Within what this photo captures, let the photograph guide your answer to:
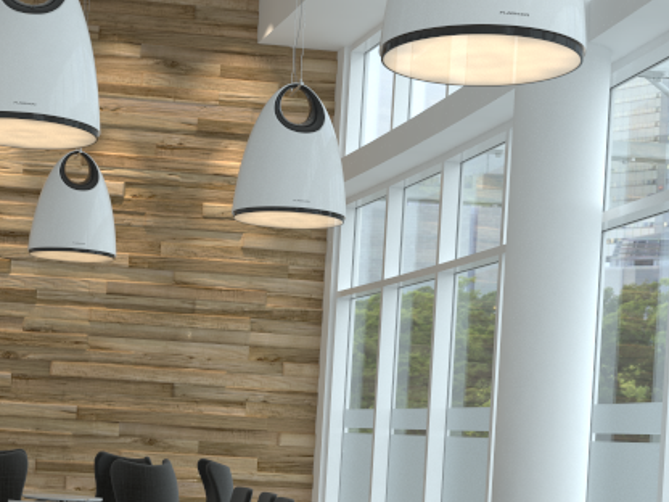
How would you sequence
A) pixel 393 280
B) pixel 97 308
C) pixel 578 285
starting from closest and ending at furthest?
1. pixel 578 285
2. pixel 393 280
3. pixel 97 308

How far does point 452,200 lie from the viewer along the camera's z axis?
14385mm

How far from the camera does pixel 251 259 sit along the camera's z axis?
17377mm

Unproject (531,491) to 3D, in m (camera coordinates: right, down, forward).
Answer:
(1.38, 1.68, 10.05)

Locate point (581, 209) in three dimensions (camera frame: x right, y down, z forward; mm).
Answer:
(1707, -267, 10325)

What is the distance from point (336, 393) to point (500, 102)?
5.77 m

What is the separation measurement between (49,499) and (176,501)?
1664mm

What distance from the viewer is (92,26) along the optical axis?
56.7ft

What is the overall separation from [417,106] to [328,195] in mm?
5140

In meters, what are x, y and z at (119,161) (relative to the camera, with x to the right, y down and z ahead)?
(-2.57, -1.07, 17.15)

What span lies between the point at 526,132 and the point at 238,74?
7665 millimetres

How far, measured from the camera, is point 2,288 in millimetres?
16680

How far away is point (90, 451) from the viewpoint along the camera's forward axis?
16.7 meters

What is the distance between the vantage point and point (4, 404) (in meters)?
16.5

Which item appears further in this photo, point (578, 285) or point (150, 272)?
point (150, 272)

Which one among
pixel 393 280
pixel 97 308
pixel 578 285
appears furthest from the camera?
pixel 97 308

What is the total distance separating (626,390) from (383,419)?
5.36 meters

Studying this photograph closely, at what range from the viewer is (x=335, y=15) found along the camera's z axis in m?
16.5

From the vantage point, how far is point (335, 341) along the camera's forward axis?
1715 centimetres

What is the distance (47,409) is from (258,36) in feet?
17.0

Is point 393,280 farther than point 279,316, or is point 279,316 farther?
point 279,316

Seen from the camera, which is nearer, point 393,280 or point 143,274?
point 393,280

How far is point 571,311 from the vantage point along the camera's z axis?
1022 centimetres
